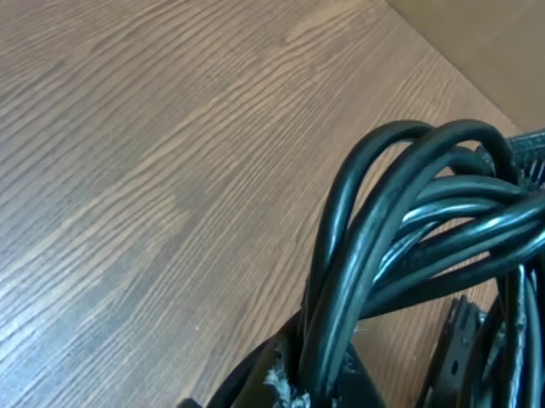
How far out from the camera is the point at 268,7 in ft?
2.054

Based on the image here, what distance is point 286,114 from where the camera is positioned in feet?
1.834

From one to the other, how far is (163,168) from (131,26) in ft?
0.572

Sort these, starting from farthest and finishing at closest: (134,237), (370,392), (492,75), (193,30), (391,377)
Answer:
(492,75) → (193,30) → (391,377) → (134,237) → (370,392)

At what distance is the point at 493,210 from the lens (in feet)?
0.325

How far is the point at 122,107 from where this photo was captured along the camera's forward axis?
1.548 feet

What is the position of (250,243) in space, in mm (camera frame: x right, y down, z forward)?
(-20, 39, 467)

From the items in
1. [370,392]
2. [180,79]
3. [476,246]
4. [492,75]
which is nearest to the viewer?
[370,392]

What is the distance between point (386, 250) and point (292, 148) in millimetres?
459

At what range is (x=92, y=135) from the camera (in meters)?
0.446

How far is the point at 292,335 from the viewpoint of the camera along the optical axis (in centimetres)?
9.1

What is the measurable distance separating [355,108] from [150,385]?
16.35 inches

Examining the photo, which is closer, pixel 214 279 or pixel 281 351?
pixel 281 351

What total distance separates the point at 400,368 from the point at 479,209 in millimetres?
424

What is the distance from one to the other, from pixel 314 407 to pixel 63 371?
1.100ft

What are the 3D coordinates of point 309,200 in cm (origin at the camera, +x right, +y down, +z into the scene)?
(4.3, -0.4, 51.9)

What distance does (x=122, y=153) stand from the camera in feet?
1.481

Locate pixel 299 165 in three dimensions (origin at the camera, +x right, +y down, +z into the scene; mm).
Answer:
(33, -44, 534)

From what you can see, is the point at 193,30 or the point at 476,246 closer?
the point at 476,246

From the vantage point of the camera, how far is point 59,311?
37.5 cm

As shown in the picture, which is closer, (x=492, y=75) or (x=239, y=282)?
(x=239, y=282)

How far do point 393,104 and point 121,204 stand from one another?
0.406 metres

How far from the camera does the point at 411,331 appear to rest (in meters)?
0.501
